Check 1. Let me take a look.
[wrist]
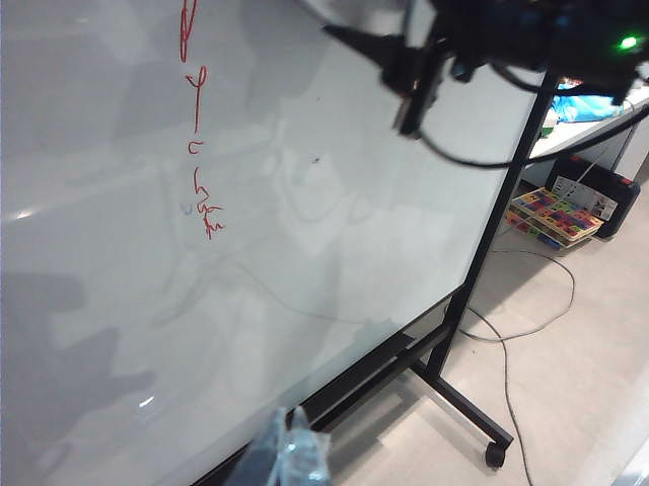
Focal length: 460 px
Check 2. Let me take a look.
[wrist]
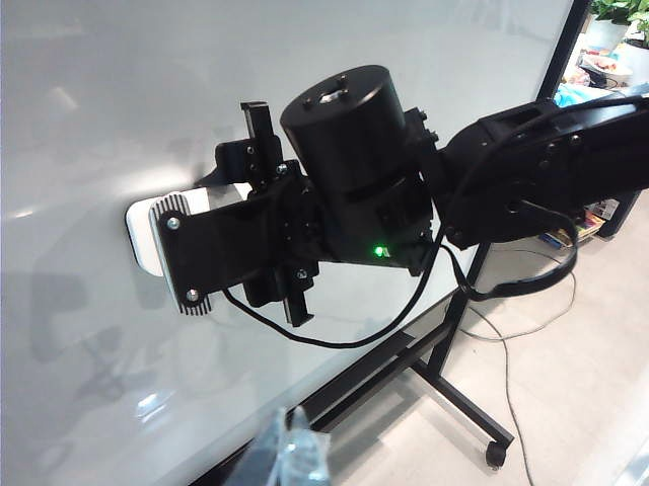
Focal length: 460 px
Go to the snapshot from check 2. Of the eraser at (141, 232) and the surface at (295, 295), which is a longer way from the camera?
the eraser at (141, 232)
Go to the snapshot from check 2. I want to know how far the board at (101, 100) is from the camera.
1.0 ft
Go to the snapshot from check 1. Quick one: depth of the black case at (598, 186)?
7.1 ft
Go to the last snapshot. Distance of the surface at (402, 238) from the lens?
0.8 ft
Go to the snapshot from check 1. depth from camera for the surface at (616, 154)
7.0 ft
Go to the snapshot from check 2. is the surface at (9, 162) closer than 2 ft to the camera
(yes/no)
yes
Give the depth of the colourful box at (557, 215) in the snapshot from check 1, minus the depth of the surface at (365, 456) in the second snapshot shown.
3.1 ft
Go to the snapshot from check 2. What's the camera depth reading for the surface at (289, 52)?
1.3 ft
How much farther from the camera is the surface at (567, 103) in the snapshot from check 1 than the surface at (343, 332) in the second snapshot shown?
1.4 ft
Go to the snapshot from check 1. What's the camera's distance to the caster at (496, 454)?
4.0 ft
